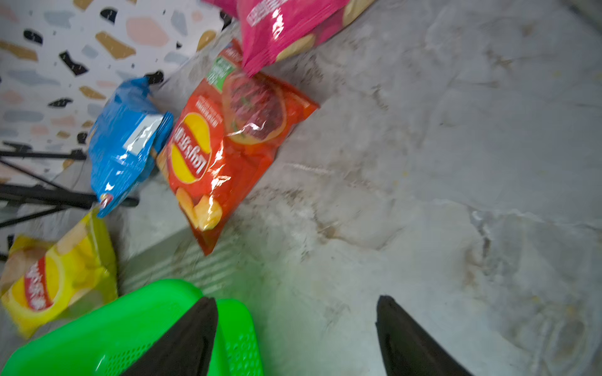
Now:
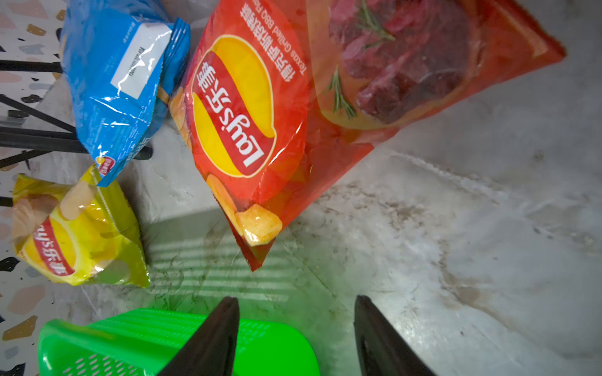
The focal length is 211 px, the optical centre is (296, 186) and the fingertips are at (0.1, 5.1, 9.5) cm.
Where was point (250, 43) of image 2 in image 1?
[200, 114]
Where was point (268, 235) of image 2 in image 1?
[213, 220]
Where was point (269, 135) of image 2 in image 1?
[208, 151]
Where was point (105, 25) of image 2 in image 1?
[125, 118]
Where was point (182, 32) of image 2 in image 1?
[168, 118]
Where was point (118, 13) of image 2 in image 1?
[134, 112]
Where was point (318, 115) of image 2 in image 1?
[229, 139]
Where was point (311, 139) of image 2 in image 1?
[228, 151]
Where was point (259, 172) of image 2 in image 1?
[204, 173]
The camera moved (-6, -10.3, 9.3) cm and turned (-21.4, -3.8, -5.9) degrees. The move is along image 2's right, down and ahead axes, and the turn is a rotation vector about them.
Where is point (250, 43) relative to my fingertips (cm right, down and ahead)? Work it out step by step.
In image 1: (200, 114)
Lens distortion: small, but non-square pixels can throw off triangulation
Estimated depth ≈ 11.2 cm
Right of the camera ≈ -2.4 cm
Down from the camera ≈ -7.1 cm
Offset = (right, down, depth) − fingertips = (-2.4, -7.1, 11.2) − (0.1, 5.1, 9.5) = (-2.5, -12.2, 1.7) cm
Is that point where the fingertips would close? no
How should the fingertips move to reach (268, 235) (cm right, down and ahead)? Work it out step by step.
In image 1: (213, 220)
Lens distortion: small
Without the rotation = (213, 220) rotated by (21.4, 3.8, 5.9) degrees = (229, 132)
Parallax in y = 132 − 235 = -103 px
Pixels from centre = 132 − 186 = -54 px
Depth = (focal length × move down − pixels from centre × move ahead) ÷ parallax = (211 × (-10.3) − (-54) × 9.3) ÷ (-103) = (-2173.3 − (-502.2)) ÷ (-103) = -1671.1 ÷ (-103) = 16.2 cm
Right of the camera ≈ -2.1 cm
Down from the camera ≈ 3.5 cm
Offset = (right, down, depth) − fingertips = (-2.1, 3.5, 16.2) − (0.1, 5.1, 9.5) = (-2.2, -1.6, 6.7) cm
Is that point where the fingertips would close? no
